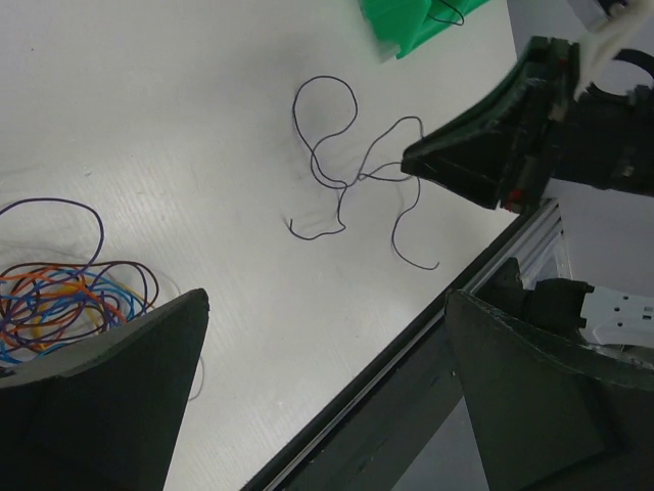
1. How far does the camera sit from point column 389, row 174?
~47.6 cm
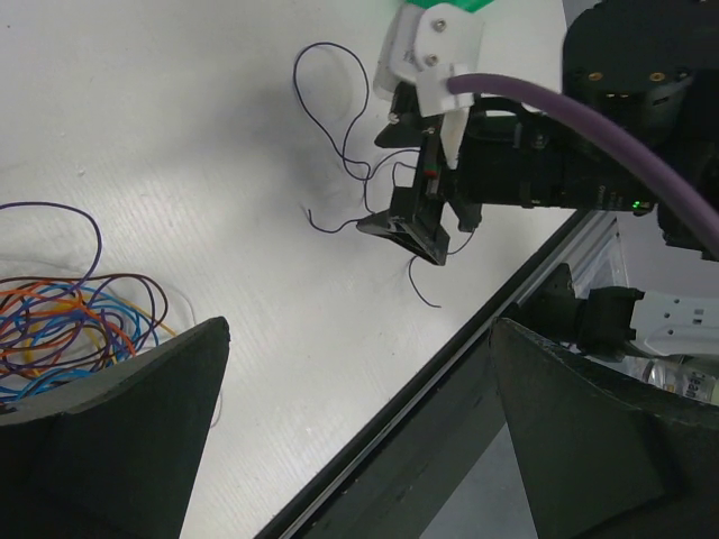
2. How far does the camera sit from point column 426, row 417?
~48.4 cm
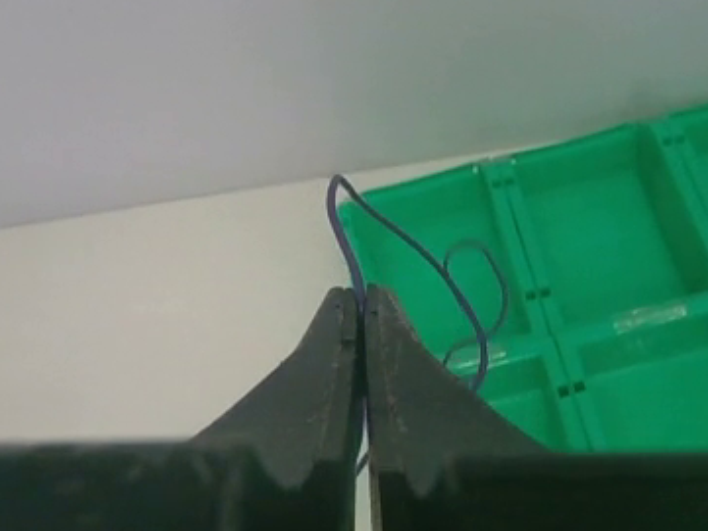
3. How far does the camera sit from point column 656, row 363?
~52.8 cm
